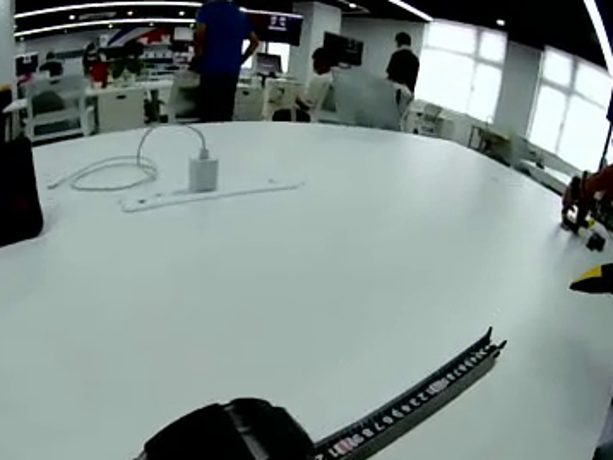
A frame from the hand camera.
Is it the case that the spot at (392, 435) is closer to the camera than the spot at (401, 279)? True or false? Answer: true
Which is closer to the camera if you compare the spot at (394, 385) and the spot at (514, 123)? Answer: the spot at (394, 385)
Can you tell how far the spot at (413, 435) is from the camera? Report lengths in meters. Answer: 0.22 metres
